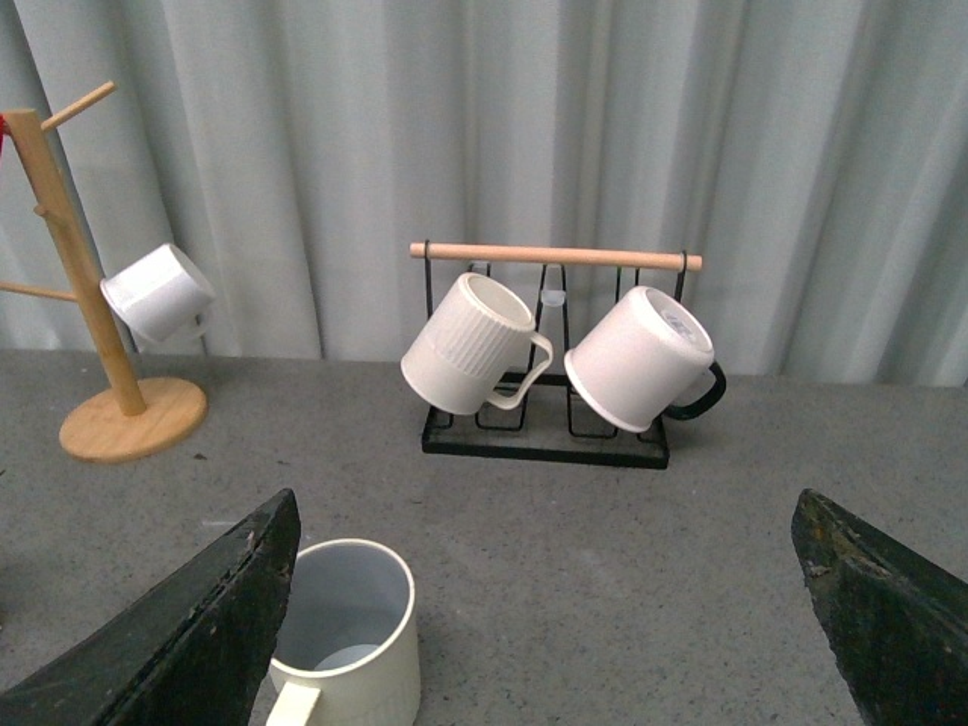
Should the hand be moved left or right to match up with the mug seen at x=478, y=331?
Answer:
left
From where this photo was taken, how far away is the mug seen at x=478, y=331 (millimeters)? No need to be exact. Say it as you would aloud.
Answer:
four hundred seventy-five millimetres
